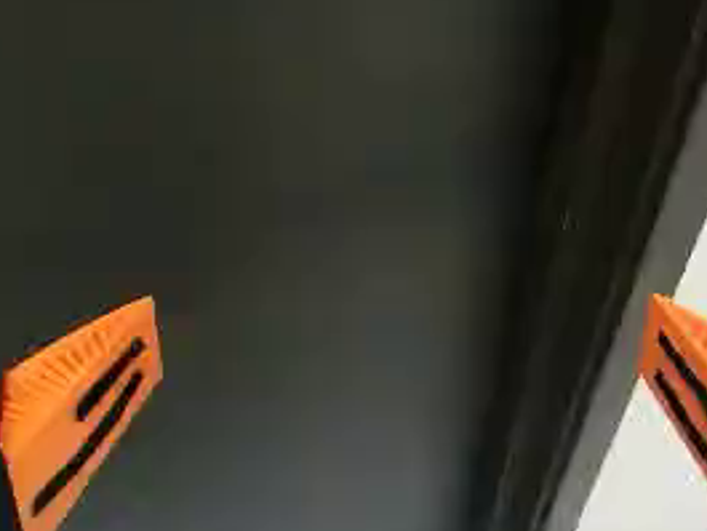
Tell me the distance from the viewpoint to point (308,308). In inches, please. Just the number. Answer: 16.4
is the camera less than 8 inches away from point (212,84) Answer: No.
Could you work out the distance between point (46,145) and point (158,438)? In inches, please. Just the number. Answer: 9.6
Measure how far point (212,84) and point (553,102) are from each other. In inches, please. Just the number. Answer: 7.7
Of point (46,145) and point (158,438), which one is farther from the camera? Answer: point (158,438)
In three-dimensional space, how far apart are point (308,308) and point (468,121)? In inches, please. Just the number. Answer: 6.2
